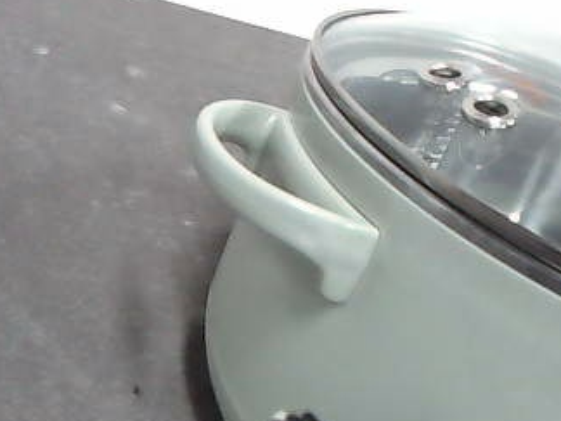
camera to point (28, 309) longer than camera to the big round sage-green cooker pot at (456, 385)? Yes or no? Yes.
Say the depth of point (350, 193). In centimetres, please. 21.1
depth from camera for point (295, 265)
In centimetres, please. 22.3
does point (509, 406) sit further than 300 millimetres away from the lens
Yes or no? No.
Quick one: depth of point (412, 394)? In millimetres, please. 199
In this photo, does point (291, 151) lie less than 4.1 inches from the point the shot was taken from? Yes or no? No.
